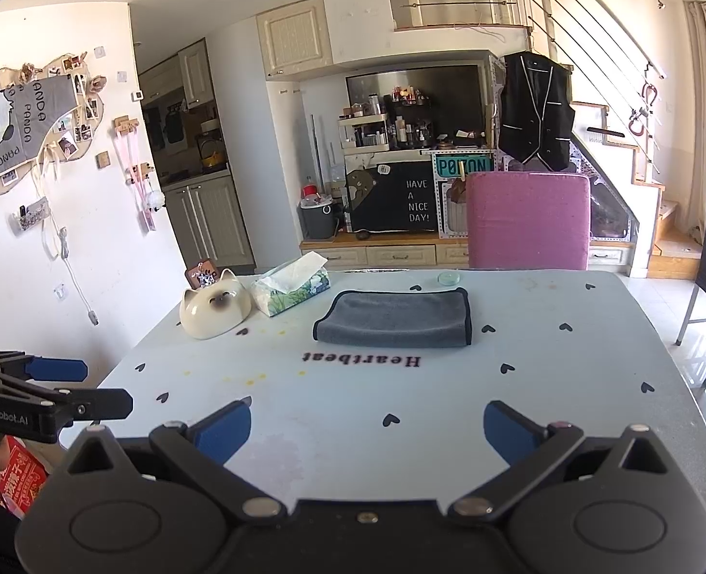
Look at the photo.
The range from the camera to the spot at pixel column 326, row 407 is 54 cm.
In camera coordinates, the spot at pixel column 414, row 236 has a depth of 243 cm.
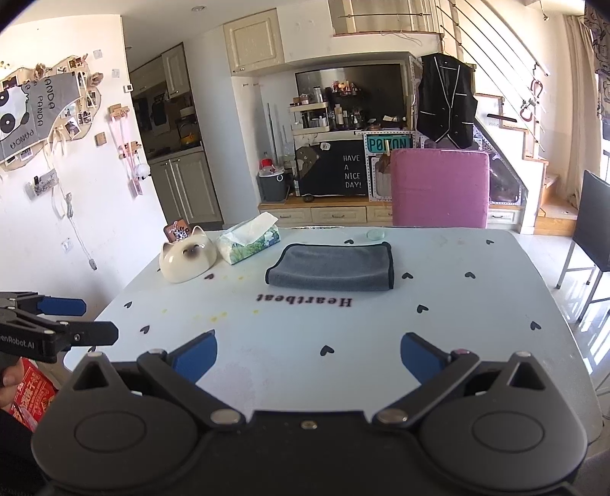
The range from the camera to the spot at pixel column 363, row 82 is 209 cm.
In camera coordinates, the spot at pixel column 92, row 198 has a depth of 100 cm.
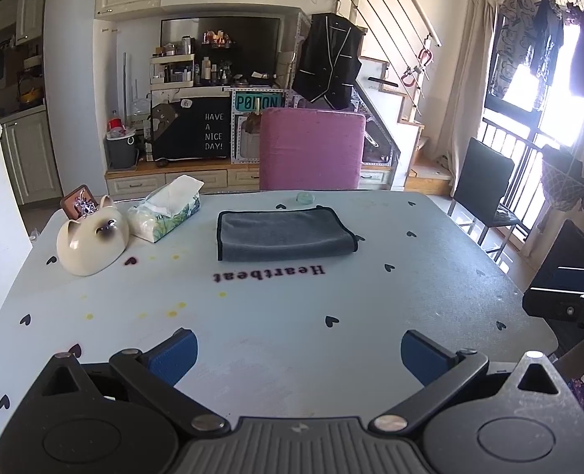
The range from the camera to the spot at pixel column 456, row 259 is 70 cm.
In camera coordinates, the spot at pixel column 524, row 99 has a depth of 196 cm.
